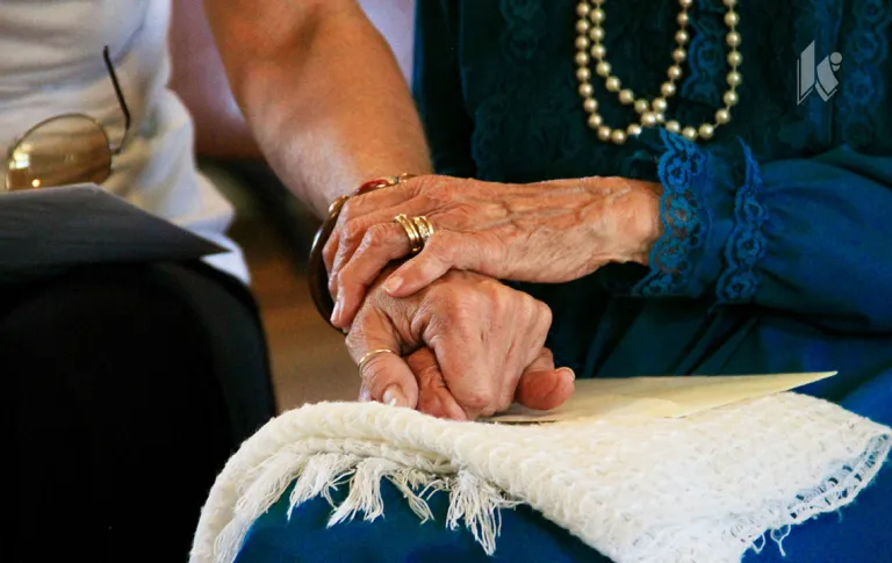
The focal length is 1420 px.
the dark wooden bangle camera depth: 82 cm.
larger in reality the dark wooden bangle or the cream envelope: The cream envelope.
the dark wooden bangle at x=323, y=238 to the cream envelope at x=660, y=396 dist: 22 cm.
